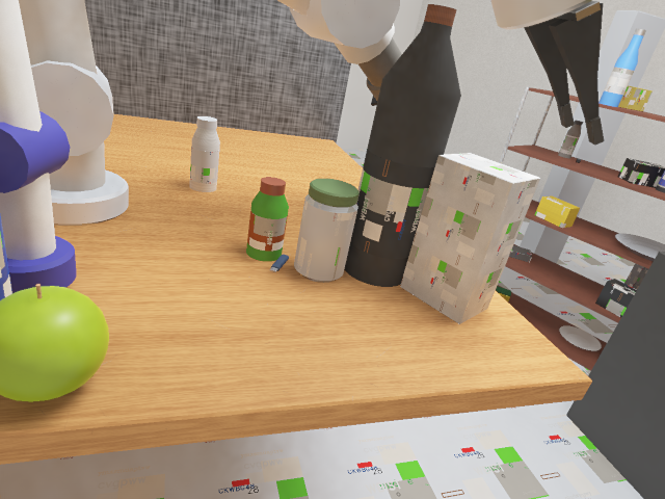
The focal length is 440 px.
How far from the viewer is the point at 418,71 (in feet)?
1.49

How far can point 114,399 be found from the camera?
327mm

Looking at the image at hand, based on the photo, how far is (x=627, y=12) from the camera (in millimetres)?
1853

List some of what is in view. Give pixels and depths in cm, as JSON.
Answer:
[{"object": "jar", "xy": [326, 230], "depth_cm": 49.7}, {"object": "bottle", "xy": [267, 220], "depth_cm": 53.0}]

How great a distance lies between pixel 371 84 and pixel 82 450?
561 millimetres

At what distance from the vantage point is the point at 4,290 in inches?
13.16

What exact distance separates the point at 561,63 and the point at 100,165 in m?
0.53

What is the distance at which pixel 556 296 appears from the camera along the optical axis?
2152 millimetres

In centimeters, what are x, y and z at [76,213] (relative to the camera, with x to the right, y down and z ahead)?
(-30.9, -4.3, 53.7)

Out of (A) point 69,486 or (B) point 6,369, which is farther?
(A) point 69,486

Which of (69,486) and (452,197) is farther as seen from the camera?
(69,486)

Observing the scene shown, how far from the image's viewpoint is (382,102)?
1.579 ft

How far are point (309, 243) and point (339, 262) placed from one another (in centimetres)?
4.3

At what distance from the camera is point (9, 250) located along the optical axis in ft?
1.30

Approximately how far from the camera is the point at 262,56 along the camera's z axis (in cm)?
109.2

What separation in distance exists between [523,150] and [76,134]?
1.59m

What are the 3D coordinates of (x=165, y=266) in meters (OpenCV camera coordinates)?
(-0.188, 0.019, 0.501)

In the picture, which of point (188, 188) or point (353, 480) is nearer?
point (188, 188)
